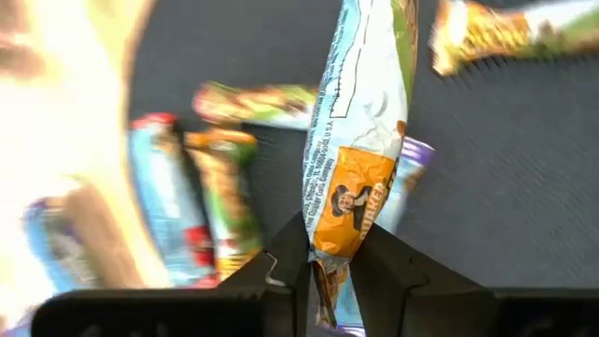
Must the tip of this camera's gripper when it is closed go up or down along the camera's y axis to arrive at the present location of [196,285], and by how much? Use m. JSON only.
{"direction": "down", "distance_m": 0.057}

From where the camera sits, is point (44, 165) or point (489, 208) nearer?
point (489, 208)

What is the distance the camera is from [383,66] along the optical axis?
85 millimetres

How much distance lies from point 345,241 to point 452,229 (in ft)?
0.467

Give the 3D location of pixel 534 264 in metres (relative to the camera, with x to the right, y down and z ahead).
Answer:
(0.146, 0.059, 0.189)

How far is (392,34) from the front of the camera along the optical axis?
8.5 cm

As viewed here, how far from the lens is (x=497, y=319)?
3.5 cm

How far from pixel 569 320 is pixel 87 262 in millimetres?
280

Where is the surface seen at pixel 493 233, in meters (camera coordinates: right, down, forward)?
(0.122, 0.040, 0.191)

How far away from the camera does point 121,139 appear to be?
9.12 inches

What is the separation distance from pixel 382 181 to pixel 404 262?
0.079 ft

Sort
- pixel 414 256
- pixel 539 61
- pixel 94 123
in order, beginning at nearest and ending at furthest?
pixel 414 256
pixel 539 61
pixel 94 123

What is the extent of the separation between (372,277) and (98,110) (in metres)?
0.248

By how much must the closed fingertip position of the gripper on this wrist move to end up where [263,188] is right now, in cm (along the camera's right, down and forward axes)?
(-3.7, -0.7, 10.2)

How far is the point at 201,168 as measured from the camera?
0.215 metres

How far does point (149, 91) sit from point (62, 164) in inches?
3.85

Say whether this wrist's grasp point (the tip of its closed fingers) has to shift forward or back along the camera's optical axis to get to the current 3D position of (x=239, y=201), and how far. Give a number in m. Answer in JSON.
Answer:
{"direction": "forward", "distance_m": 0.086}

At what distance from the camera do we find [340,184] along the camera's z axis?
0.083 metres

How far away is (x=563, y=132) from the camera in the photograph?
183 mm

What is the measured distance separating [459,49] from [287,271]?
0.568 ft

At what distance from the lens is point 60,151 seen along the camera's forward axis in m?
0.240

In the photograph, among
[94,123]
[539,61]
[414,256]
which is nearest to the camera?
[414,256]

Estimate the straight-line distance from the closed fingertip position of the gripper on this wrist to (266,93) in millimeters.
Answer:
110

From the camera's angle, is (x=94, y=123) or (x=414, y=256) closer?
(x=414, y=256)

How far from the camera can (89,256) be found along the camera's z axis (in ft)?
0.764

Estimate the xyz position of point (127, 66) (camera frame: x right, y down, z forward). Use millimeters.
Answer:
(-132, -79, 228)

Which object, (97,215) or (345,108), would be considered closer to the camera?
(345,108)
